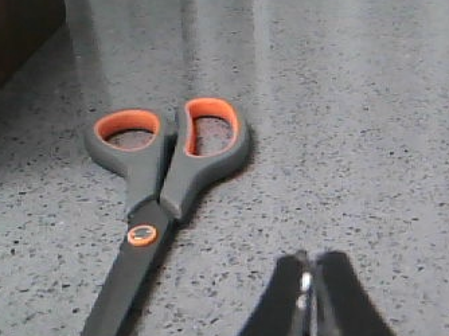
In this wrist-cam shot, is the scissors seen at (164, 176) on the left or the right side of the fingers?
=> left
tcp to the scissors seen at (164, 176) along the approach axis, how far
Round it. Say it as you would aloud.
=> sixteen centimetres
